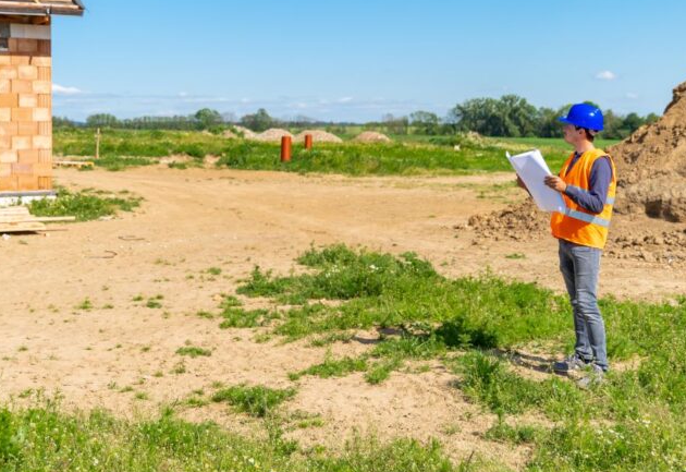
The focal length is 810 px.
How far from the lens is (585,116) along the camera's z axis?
22.6 feet

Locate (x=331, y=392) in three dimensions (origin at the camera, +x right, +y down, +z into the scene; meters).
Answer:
(-0.10, 1.30, 6.89)

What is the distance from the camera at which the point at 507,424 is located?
6.15m

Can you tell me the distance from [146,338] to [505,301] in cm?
402

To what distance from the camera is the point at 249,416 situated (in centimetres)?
637

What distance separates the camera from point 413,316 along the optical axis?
351 inches

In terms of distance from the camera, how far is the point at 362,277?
10420 mm

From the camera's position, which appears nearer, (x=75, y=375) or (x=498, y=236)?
(x=75, y=375)

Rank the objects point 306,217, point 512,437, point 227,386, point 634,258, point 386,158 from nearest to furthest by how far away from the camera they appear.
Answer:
point 512,437, point 227,386, point 634,258, point 306,217, point 386,158

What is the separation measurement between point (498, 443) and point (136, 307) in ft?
17.3

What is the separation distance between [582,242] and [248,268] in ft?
20.5

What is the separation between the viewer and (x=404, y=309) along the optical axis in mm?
9135

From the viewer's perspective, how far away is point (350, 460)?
5.28 m

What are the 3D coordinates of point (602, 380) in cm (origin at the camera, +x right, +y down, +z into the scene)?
(210, 117, 694)

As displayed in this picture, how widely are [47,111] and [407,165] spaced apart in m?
16.8

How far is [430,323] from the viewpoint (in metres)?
8.80

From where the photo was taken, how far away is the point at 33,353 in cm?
783

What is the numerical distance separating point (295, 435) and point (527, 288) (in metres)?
4.72

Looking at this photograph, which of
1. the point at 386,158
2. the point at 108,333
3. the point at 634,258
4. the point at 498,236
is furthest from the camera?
the point at 386,158

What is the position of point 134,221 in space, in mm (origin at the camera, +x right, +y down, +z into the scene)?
(-4413, -293, 16882)

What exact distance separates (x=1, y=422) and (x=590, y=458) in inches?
150

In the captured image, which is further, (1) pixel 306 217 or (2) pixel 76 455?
(1) pixel 306 217

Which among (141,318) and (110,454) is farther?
(141,318)
